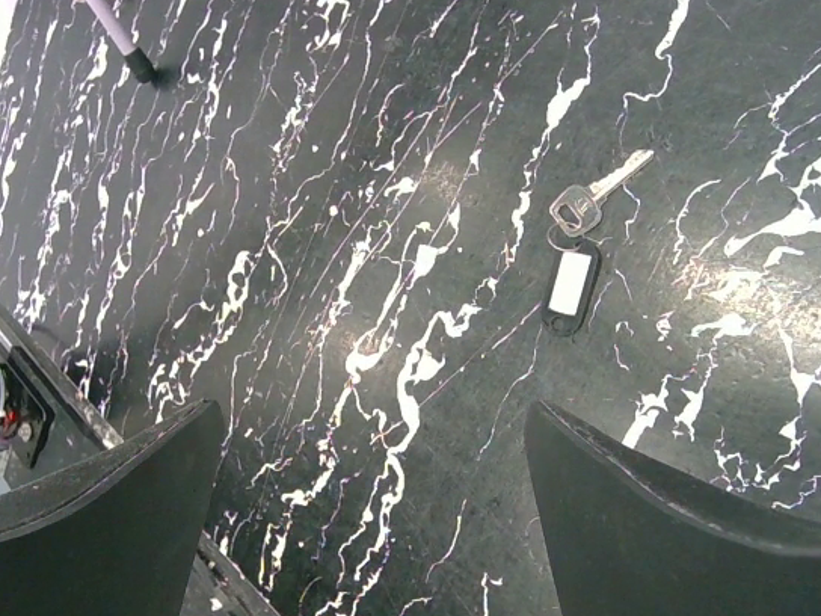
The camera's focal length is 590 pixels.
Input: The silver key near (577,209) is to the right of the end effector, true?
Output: yes
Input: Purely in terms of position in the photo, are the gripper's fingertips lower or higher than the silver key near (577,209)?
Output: lower
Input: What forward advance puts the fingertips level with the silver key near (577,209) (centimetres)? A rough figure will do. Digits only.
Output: 16
